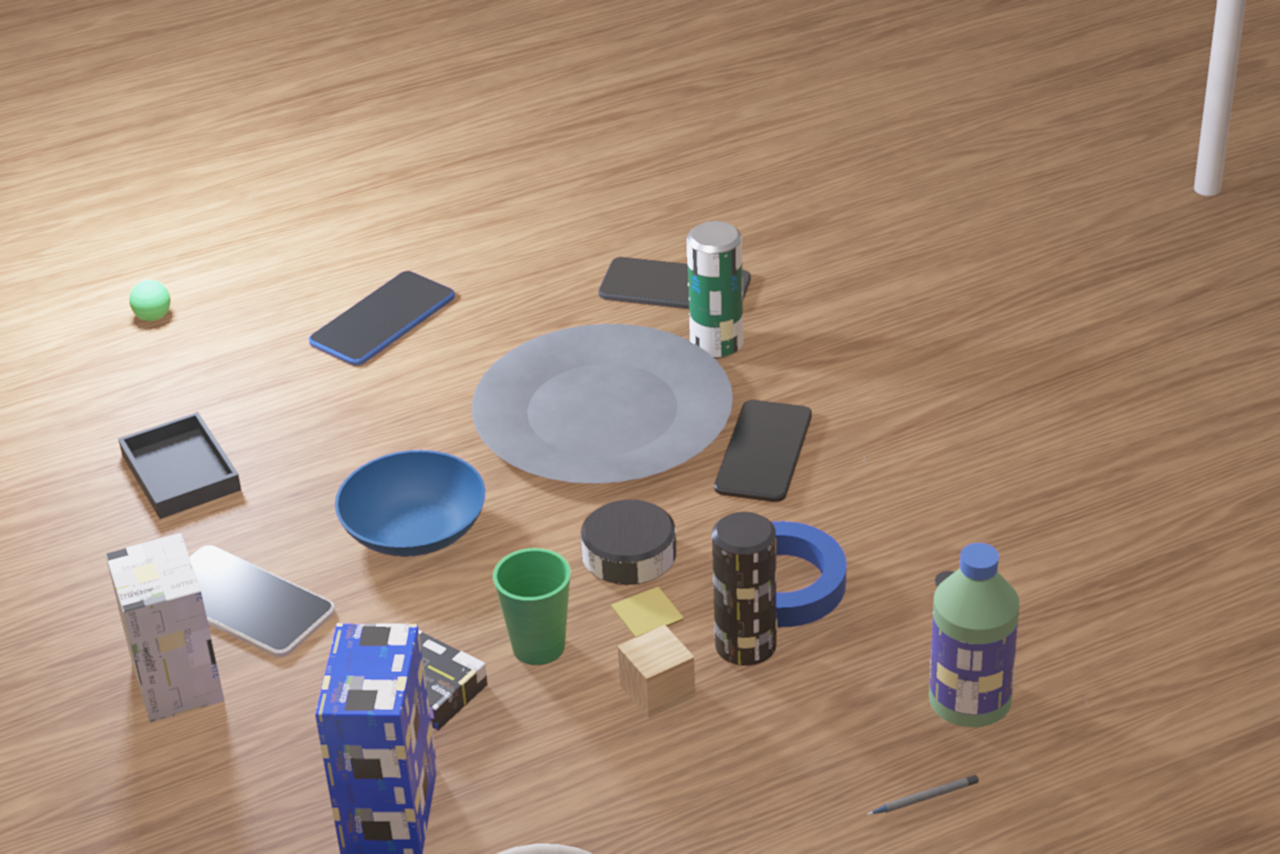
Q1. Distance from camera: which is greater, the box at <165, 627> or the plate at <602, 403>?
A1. The plate.

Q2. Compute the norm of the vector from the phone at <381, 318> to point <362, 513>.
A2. 0.31 meters.

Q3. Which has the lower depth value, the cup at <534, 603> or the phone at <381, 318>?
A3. The cup.

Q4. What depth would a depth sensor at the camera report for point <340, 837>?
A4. 1.80 meters.

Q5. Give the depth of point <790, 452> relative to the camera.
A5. 2.18 meters.

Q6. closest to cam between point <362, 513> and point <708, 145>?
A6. Point <362, 513>.

